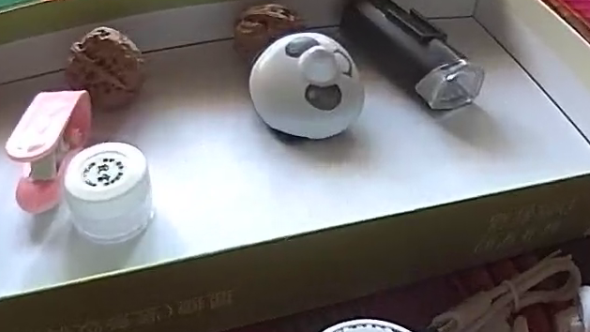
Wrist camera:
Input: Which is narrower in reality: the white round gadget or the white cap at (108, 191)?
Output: The white cap
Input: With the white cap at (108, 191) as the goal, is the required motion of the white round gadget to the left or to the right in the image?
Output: Left
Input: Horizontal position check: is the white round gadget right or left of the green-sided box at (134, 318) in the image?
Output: Right
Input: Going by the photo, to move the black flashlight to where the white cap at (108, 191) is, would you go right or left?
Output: Left
